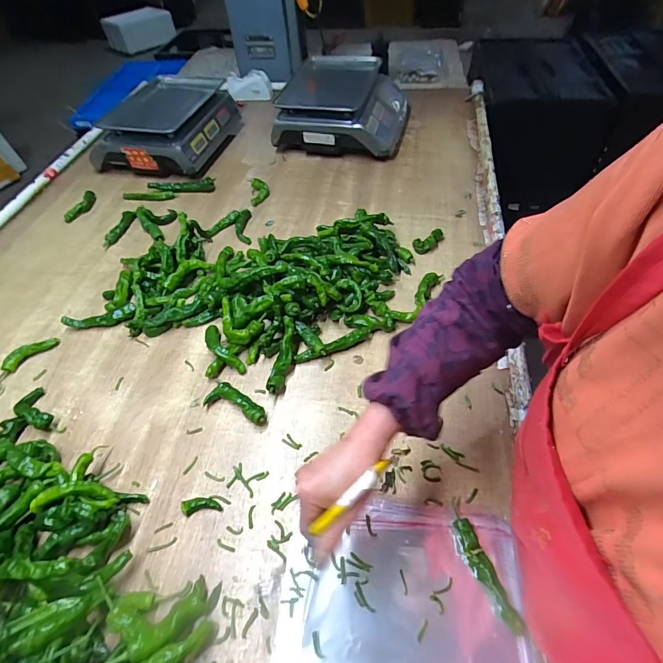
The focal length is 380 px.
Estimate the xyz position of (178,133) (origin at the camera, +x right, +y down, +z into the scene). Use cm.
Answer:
(-42.0, -54.3, 105.8)

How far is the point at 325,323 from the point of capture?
0.714 meters

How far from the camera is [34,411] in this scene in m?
0.607

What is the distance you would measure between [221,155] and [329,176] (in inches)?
14.27

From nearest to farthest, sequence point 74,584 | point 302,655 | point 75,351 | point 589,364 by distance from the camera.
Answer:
point 589,364
point 302,655
point 74,584
point 75,351

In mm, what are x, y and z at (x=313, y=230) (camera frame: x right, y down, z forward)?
(-44, -243, 927)

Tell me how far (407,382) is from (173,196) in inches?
35.99

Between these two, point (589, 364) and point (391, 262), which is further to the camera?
point (391, 262)

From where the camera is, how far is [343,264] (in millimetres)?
736

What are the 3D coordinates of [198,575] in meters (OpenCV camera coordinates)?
(-0.165, 0.303, 0.477)

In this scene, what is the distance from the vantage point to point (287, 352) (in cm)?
64.6

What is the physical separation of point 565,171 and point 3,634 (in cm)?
194.0

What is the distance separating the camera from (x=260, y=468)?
55.9 cm

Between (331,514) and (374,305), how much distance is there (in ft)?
1.397

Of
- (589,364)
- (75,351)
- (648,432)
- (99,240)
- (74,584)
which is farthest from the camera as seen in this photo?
(99,240)

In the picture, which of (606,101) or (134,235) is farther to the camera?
(606,101)

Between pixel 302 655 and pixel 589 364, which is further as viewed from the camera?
pixel 302 655

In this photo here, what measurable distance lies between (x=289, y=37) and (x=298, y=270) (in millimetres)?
1253

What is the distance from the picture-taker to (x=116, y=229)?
3.029ft

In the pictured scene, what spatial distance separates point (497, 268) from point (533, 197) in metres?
1.462

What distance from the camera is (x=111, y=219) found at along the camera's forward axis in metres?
0.983

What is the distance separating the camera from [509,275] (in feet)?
1.171

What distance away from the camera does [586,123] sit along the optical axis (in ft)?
4.506
